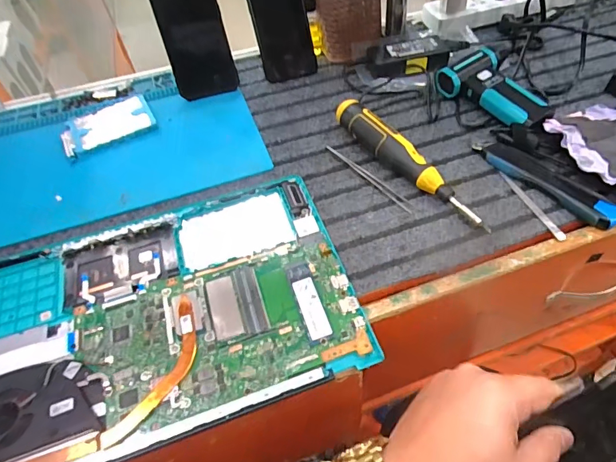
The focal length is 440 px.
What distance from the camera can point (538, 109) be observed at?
49.9 cm

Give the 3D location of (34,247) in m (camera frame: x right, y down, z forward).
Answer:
(-0.282, 0.017, 0.478)

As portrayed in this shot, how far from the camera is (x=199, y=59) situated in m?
0.595

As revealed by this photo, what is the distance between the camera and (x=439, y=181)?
450 millimetres

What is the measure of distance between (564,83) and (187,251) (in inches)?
22.91

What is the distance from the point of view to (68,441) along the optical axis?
13.74 inches

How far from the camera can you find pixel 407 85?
1.943ft

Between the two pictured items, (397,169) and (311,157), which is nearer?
(397,169)

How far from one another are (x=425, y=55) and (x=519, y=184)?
0.244m

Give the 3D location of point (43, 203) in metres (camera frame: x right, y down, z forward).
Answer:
(-0.314, -0.033, 0.547)

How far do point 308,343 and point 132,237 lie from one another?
222mm

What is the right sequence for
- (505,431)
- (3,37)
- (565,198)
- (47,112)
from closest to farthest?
(505,431), (565,198), (47,112), (3,37)

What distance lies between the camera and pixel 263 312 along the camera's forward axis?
0.394 meters

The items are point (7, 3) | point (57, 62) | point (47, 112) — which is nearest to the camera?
point (47, 112)

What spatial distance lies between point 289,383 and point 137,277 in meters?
0.186

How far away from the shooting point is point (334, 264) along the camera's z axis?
41.8cm

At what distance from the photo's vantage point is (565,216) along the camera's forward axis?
43.7 cm

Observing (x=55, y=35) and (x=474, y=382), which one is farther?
(x=55, y=35)

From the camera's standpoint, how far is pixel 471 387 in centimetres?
29.4

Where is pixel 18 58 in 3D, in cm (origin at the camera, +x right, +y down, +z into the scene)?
(-59.8, -36.0, 94.4)

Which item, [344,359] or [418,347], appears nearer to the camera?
[344,359]

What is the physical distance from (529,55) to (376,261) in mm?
440

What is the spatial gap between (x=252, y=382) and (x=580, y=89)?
550mm
